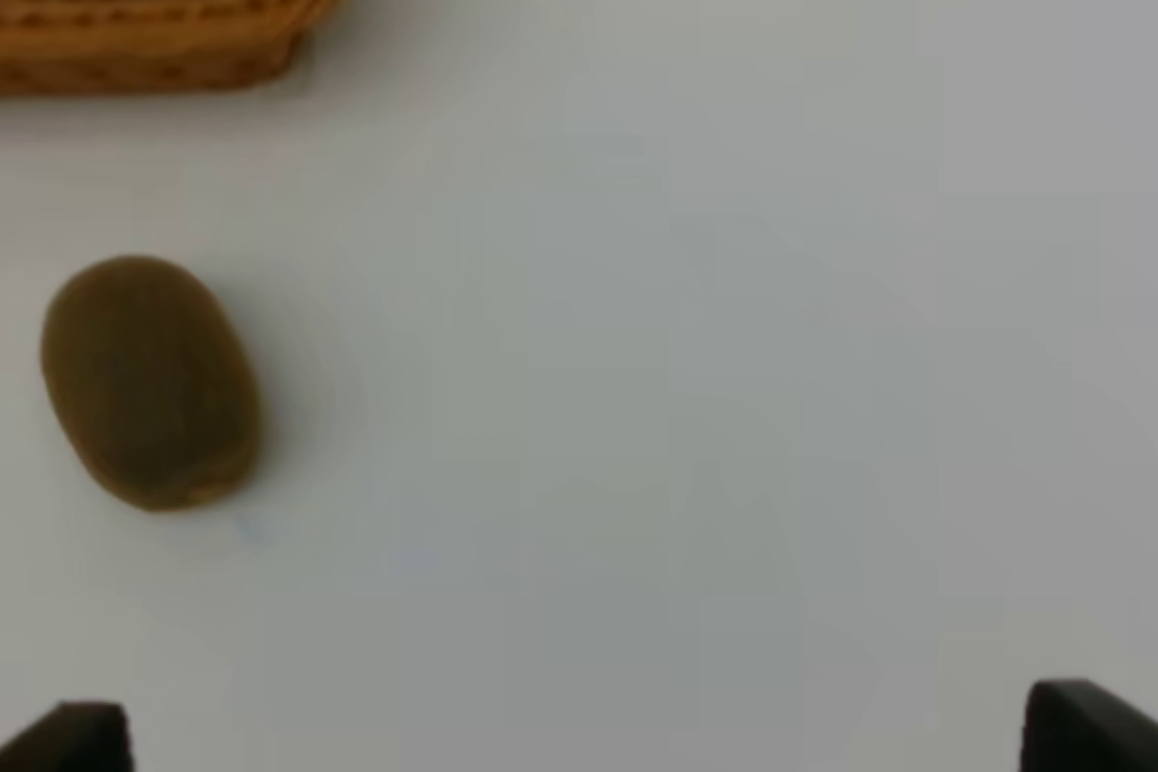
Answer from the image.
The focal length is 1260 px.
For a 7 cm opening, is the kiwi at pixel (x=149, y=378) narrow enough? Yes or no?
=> yes
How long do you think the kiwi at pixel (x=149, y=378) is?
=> 7.6 cm
